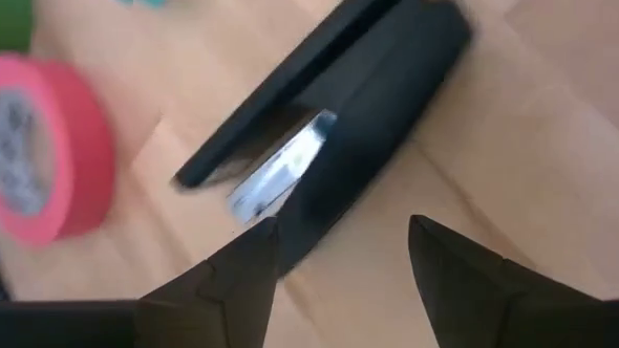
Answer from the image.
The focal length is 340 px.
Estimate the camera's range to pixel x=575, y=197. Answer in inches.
About 4.3 inches
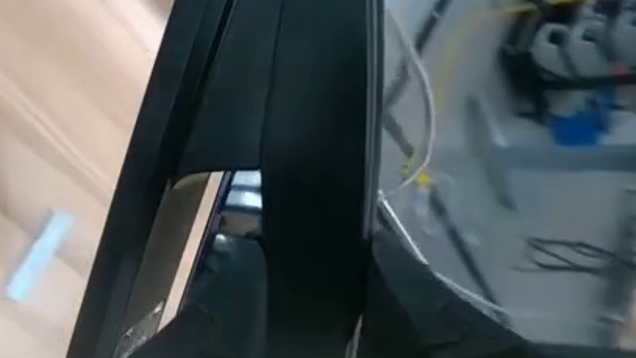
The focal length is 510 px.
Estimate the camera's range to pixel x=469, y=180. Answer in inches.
About 98.5 inches
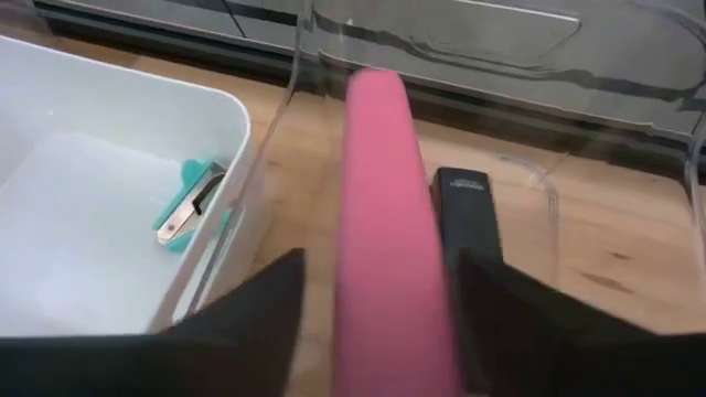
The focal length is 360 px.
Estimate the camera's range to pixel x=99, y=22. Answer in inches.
About 11.2 inches
